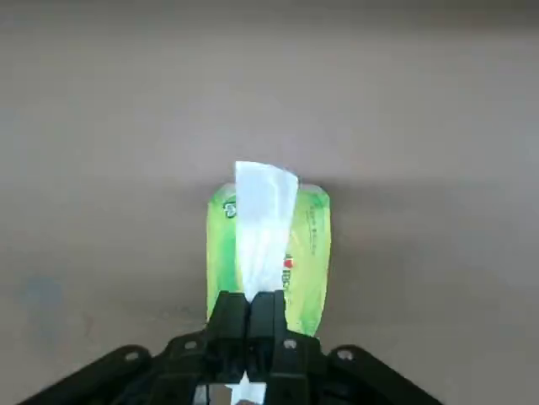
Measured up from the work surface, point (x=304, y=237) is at 5.4 cm.
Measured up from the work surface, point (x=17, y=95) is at 0.0 cm.
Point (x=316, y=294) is 4.7 cm above the work surface.
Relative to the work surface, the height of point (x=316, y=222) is 4.9 cm.
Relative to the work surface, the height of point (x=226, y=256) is 5.6 cm.
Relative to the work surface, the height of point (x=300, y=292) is 5.7 cm.
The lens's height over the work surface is 32.7 cm.
